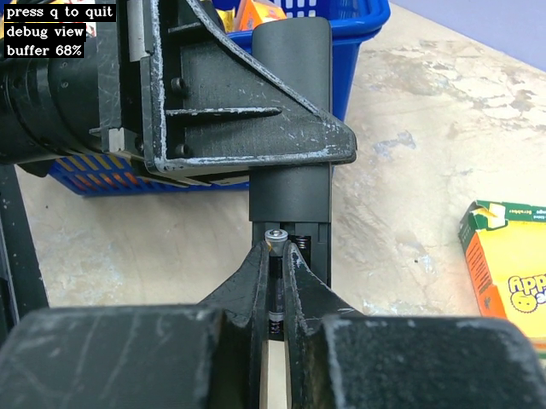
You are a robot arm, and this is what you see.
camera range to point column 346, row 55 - 0.237 metres.
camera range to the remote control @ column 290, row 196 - 0.149 metres.
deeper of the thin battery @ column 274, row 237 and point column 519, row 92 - Point column 519, row 92.
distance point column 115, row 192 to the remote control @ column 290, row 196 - 0.341 metres.
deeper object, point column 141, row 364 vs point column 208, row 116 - Point column 208, row 116.
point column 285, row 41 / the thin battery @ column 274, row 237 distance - 0.088 metres.
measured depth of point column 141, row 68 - 0.138 metres.
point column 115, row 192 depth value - 0.417 metres.
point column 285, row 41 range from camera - 0.151 metres.
